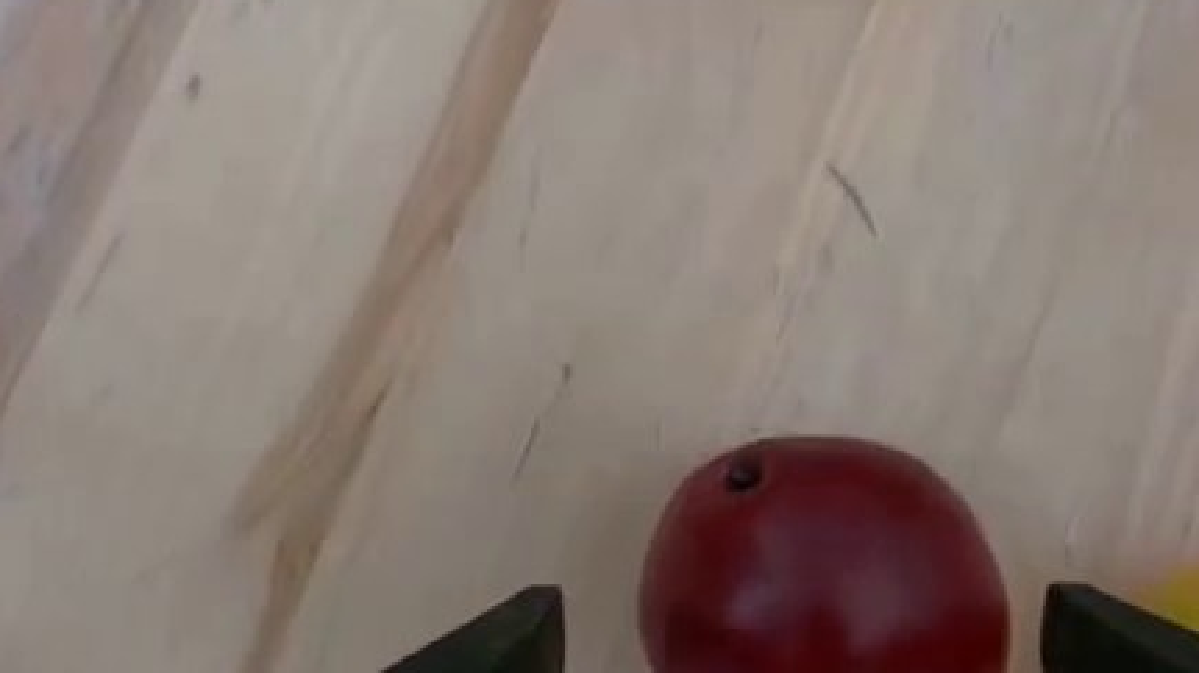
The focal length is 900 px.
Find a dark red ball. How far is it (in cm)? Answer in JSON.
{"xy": [824, 590], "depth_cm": 10.2}
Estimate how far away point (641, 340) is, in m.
0.144
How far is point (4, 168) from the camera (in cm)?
13.1
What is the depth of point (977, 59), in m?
0.156
